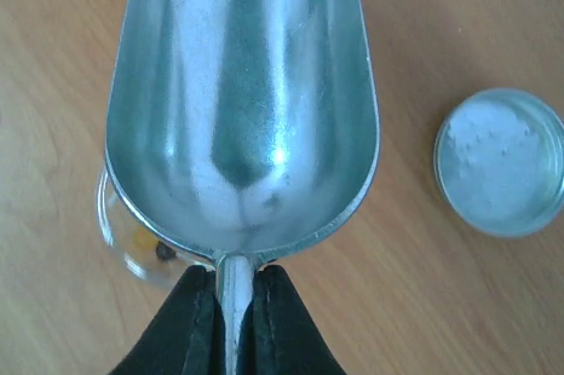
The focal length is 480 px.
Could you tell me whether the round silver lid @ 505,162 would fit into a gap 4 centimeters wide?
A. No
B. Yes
A. No
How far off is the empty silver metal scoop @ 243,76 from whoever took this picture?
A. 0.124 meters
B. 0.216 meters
A. 0.124 meters
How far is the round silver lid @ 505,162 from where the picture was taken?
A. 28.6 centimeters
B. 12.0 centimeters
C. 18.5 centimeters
A. 28.6 centimeters
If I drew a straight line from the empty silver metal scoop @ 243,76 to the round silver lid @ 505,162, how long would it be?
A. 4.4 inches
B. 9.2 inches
B. 9.2 inches
